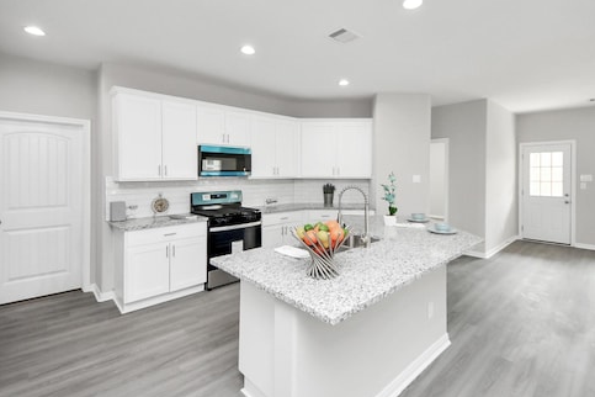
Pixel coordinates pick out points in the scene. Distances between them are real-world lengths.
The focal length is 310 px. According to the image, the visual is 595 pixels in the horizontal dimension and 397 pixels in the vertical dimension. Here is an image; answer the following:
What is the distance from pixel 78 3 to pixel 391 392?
3.44 m

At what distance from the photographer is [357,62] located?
3.30 metres

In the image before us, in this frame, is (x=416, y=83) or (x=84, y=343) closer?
(x=84, y=343)

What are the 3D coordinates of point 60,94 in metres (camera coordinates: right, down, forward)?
(-2.59, -1.17, 3.62)

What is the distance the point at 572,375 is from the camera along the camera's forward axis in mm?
2119

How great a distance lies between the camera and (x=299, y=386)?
1497mm

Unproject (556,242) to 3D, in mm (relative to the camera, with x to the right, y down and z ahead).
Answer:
(5039, 840, 5654)

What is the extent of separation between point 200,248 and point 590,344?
3833mm

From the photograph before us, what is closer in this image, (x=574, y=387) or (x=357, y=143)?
(x=574, y=387)

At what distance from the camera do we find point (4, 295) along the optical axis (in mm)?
3577

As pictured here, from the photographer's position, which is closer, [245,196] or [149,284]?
[149,284]

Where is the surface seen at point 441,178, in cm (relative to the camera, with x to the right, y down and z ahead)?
(395, -57, 808)

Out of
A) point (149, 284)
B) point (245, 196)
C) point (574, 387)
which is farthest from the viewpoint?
point (245, 196)

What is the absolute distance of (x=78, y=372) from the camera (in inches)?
95.0

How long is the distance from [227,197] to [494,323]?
3.47 metres

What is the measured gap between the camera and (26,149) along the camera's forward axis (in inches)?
139

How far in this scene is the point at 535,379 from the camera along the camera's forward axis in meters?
2.10

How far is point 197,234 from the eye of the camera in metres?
3.72

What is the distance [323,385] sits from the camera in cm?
160

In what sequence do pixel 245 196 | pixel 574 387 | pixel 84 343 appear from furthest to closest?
pixel 245 196 → pixel 84 343 → pixel 574 387

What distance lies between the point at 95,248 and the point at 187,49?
2.52 metres

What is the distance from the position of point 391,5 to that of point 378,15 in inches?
6.2

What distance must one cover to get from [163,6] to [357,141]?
3.16 m
